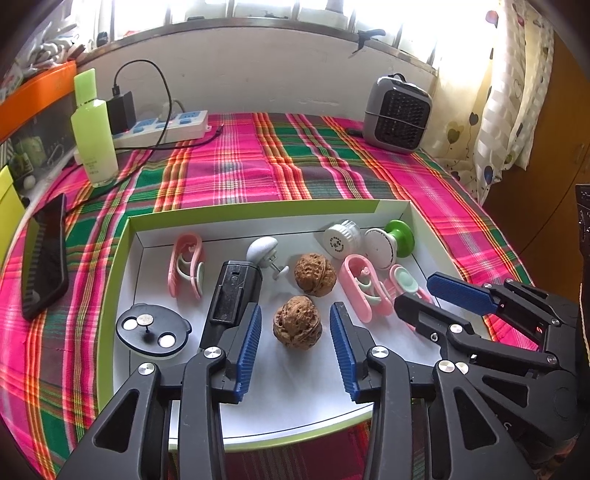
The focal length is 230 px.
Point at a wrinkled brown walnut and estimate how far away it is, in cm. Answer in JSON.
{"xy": [297, 326], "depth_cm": 11.4}
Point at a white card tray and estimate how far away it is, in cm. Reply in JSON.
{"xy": [125, 259], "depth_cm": 12.5}
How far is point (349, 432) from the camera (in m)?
0.101
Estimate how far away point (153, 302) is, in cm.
13.3
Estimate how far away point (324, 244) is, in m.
0.181
